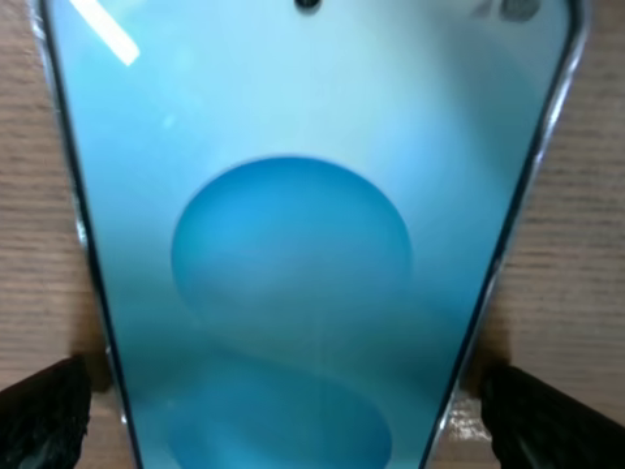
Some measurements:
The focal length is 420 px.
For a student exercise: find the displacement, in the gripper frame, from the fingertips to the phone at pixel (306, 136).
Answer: right by 0.3 cm, up by 5.7 cm, back by 0.2 cm
